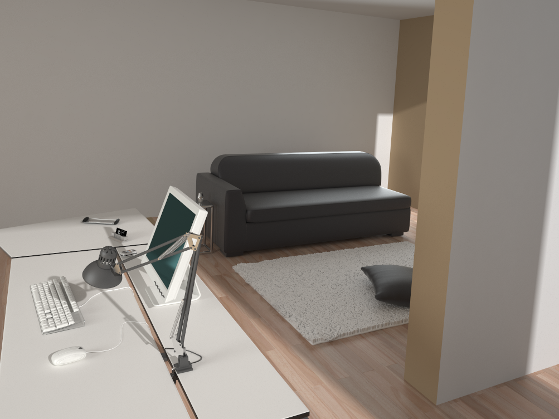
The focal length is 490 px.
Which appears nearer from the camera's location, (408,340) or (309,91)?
(408,340)

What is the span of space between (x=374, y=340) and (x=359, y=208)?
2.04 metres

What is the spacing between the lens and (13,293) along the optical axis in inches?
83.8

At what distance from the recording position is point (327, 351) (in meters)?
3.15

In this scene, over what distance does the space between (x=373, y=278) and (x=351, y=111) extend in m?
3.46

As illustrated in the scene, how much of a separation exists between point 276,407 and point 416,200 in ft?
18.8

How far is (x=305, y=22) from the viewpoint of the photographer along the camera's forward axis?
20.1 feet

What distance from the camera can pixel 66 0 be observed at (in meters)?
4.87

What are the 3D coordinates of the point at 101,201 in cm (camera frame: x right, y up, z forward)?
(-200, 9, 557)

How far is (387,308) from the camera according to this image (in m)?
3.69

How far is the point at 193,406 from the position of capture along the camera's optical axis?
1.48 m

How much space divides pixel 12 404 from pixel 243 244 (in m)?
3.24

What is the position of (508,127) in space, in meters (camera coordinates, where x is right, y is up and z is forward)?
(1.17, 0.42, 2.48)

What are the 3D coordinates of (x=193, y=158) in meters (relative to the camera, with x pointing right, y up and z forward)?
(-1.04, 0.62, 5.92)

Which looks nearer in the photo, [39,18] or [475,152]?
[475,152]

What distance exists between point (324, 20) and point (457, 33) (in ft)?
14.0

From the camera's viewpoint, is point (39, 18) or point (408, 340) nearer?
point (408, 340)

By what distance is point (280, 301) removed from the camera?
12.3 feet

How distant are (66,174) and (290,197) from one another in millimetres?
2448

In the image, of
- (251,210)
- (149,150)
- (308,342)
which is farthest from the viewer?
(149,150)

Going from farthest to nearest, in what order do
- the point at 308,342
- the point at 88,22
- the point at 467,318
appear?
the point at 88,22 → the point at 308,342 → the point at 467,318

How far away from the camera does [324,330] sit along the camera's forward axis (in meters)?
3.35

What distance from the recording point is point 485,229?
2.57 m
